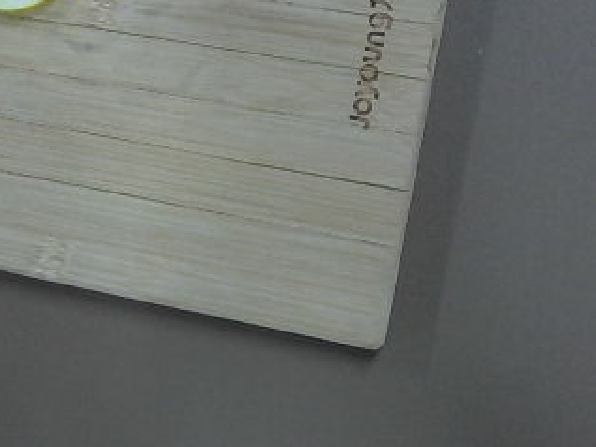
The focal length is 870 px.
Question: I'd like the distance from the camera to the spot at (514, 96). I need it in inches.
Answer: In camera coordinates, the spot at (514, 96) has a depth of 13.6 in.

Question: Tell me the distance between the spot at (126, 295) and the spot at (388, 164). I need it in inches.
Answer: The direct distance between the spot at (126, 295) and the spot at (388, 164) works out to 4.7 in.

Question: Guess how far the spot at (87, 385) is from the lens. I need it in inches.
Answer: Looking through the camera, the spot at (87, 385) is about 15.0 in away.

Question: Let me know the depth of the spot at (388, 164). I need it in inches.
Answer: In this image, the depth of the spot at (388, 164) is roughly 13.4 in.

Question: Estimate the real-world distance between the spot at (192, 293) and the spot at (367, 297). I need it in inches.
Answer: Measured point to point, the spot at (192, 293) and the spot at (367, 297) are 2.8 in apart.

